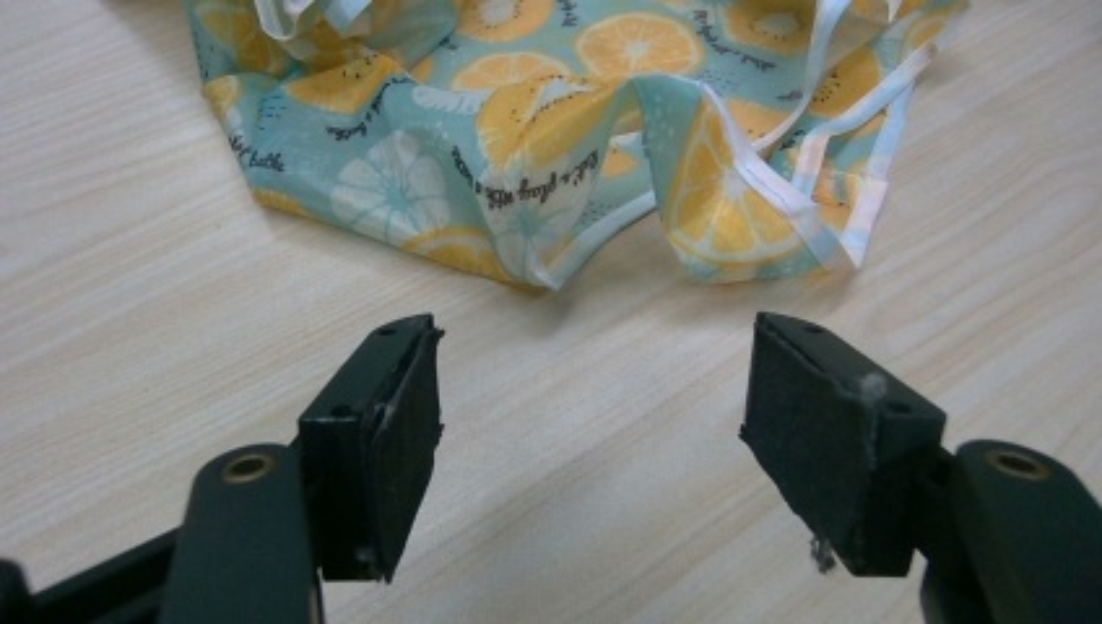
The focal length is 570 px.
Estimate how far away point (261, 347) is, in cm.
16.1
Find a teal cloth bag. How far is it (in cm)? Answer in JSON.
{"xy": [560, 118], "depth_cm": 14.1}
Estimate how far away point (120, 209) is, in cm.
19.0
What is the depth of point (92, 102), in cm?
22.1
